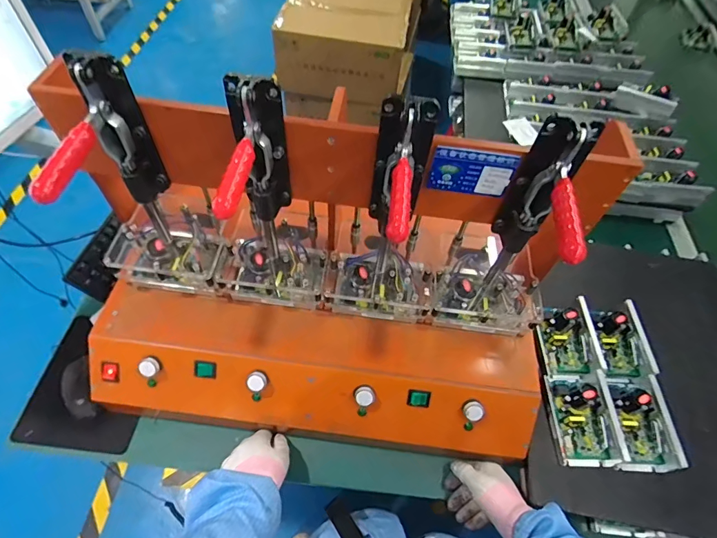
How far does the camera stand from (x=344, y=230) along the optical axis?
2.139ft

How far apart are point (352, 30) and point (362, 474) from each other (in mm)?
1623

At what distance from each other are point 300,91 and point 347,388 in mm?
1557

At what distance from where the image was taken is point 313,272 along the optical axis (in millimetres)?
638

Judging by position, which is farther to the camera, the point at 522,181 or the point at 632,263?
the point at 632,263

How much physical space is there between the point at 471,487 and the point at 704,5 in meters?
1.54

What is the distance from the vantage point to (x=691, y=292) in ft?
2.43

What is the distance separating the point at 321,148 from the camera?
0.46 meters

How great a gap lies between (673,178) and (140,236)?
97.6cm

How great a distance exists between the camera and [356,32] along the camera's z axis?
5.360 feet

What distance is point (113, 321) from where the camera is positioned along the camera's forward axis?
59.9 cm

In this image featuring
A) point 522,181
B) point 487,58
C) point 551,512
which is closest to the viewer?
point 522,181

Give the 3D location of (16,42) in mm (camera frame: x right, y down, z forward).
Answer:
(-462, -305, 555)

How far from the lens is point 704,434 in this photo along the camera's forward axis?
594 millimetres

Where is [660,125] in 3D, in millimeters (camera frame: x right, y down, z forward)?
(646, -308, 882)

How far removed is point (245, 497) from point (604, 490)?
1.574ft

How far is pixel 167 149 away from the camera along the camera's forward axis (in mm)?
480

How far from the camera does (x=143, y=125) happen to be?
45.0 cm

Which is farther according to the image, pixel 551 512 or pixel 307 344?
pixel 307 344

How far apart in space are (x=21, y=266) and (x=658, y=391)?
1844 mm

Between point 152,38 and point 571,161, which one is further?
point 152,38

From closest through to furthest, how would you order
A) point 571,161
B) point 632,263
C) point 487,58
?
point 571,161, point 632,263, point 487,58

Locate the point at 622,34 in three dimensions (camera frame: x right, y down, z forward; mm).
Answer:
(706, -625, 1100)
